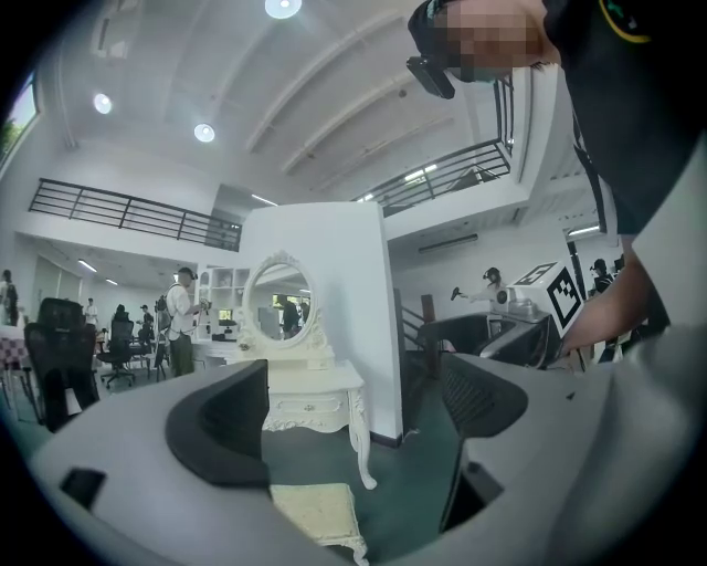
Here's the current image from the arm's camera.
**Question:** How far is the white dressing table at pixel [315, 392] from me, looking through this camera? Tell me briefly.
**Answer:** The depth is 71 centimetres.

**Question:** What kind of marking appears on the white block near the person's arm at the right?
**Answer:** The white block bears a black-and-white square marker pattern.

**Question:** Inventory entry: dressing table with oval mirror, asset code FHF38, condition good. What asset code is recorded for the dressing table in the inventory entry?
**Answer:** The recorded asset code is FHF38.

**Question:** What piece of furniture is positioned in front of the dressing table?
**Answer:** A stool with a pale cushioned seat is positioned in front of the dressing table.

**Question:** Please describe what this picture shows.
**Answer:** The picture shows a fisheye view, framed by the jaws of a gripper, of a spacious white room with an ornate mirrored dressing table, a person in dark clothing leaning in at the right, and several other people in the background.

**Question:** Is it the point at [367, 352] or the point at [487, 223] that's closer to the camera? Tell me briefly.
**Answer:** I'd say the point at [367, 352].

